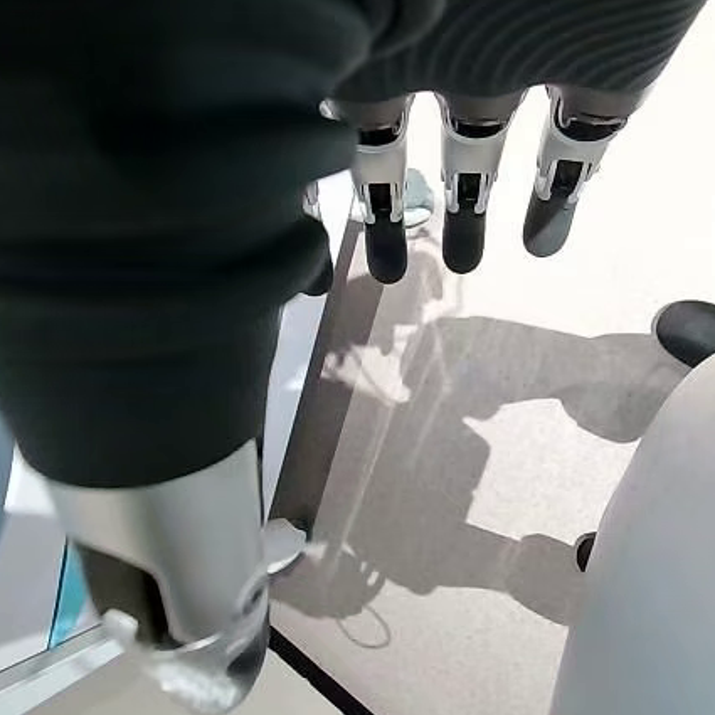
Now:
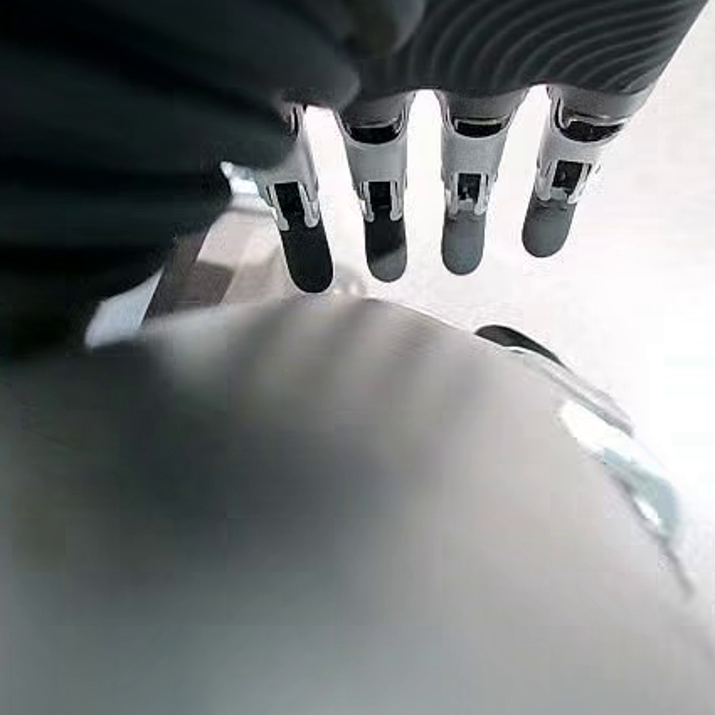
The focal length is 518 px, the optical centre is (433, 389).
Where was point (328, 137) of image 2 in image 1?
hidden
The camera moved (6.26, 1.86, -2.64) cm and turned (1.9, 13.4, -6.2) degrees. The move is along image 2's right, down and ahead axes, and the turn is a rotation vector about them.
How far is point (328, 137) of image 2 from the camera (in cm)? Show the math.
Same point in image 1: hidden, so can't triangulate
Estimated depth ≈ 75.7 cm
